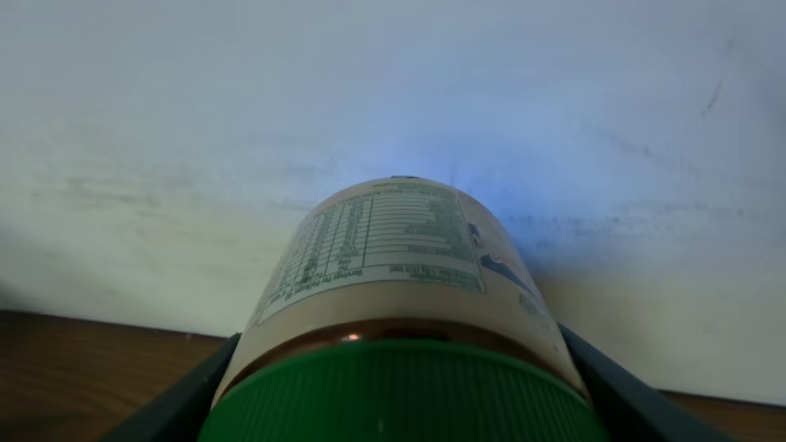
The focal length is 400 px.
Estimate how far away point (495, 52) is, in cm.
12.5
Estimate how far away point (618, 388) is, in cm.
6.5
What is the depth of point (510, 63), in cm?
12.7
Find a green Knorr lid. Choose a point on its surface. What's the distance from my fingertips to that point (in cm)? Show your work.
Where the fingertips would meet: at (388, 365), depth ≈ 9.5 cm
Green Knorr lid: at (408, 391), depth ≈ 5.1 cm
Forward = object depth - fingertip depth = 5.1 - 9.5 = -4.4 cm
Right of the fingertips ≈ 0.3 cm
Down from the fingertips ≈ -1.3 cm
Total distance = sqrt(forward^2 + right^2 + down^2) = sqrt((-4.4)^2 + 0.3^2 + (-1.3)^2) = 4.6 cm
